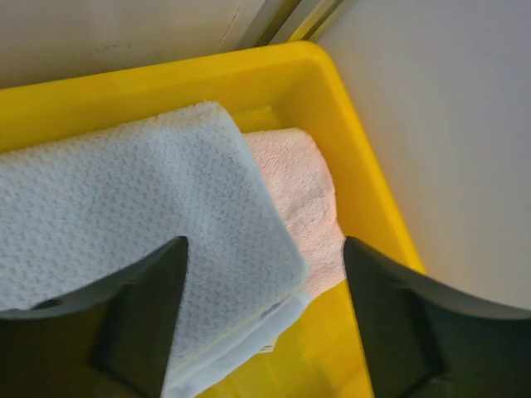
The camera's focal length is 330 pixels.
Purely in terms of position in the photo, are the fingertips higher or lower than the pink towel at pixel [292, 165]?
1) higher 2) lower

2

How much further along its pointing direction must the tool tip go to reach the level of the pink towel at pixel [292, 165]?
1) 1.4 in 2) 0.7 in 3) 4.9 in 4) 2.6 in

4

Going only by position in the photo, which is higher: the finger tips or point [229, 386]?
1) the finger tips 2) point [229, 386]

1

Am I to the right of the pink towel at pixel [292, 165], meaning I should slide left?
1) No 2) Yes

1

